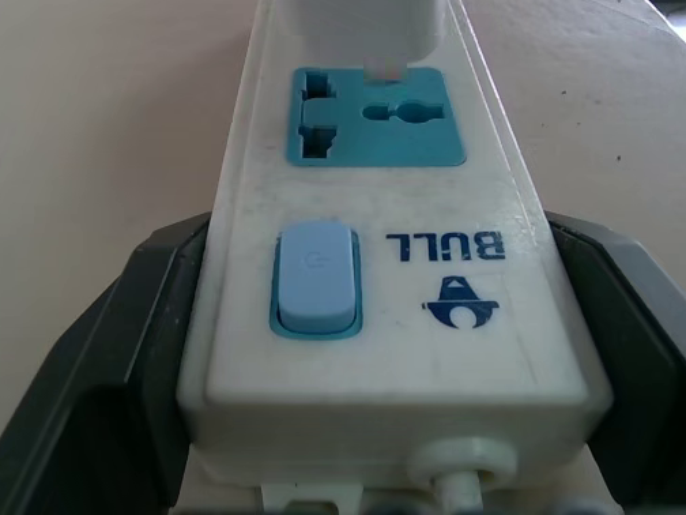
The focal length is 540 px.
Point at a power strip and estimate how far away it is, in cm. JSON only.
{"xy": [445, 384], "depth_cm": 6.9}
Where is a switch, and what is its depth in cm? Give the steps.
Location: (317, 293)
Endpoints: (278, 277), (355, 277)
Span in pixels = 355 − 278 = 77 px
Actual span ≈ 1.1 cm
Distance from the camera = focal length × actual span / span in pixels = 540 × 1.1 / 77 = 7.7 cm
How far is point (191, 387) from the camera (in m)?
0.069
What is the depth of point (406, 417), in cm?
7.0
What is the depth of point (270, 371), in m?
0.070
